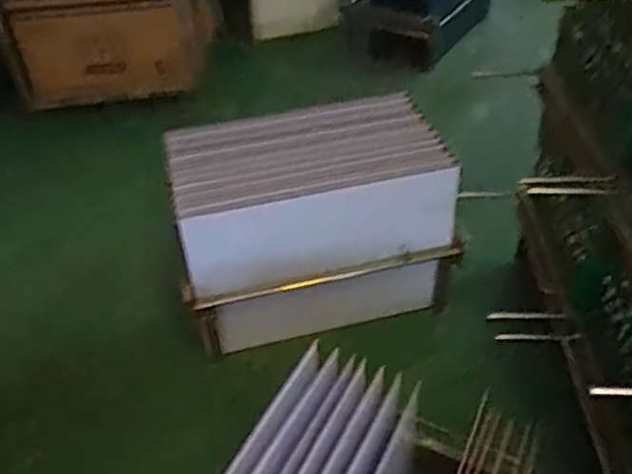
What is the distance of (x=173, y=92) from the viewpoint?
2836mm

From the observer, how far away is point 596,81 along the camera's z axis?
1.21m

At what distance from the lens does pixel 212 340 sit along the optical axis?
1563 millimetres

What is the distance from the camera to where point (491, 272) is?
166.2cm

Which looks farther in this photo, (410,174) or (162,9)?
(162,9)

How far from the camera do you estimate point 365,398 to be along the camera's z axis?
958 mm

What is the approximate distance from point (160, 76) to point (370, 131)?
4.780 ft

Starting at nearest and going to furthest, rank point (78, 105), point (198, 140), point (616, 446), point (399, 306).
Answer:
point (616, 446) < point (198, 140) < point (399, 306) < point (78, 105)

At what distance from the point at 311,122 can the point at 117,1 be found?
147.7 cm

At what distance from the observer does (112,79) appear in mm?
2683

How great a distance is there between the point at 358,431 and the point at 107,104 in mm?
2243

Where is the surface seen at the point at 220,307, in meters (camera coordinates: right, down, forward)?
(-0.218, 0.161, 1.507)

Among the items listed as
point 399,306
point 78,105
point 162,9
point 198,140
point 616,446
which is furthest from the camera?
point 78,105

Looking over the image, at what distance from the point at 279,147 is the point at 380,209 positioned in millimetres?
287

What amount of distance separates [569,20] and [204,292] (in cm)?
92.7

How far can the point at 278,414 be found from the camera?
37.04 inches

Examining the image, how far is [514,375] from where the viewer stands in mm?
1507

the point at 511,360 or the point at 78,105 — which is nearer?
the point at 511,360

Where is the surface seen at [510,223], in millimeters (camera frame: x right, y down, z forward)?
(494, -35, 1681)

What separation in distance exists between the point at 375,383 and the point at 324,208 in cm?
49.2

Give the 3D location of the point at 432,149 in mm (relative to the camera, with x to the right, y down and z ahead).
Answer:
(254, -191, 1434)

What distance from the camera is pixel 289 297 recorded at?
1521 mm
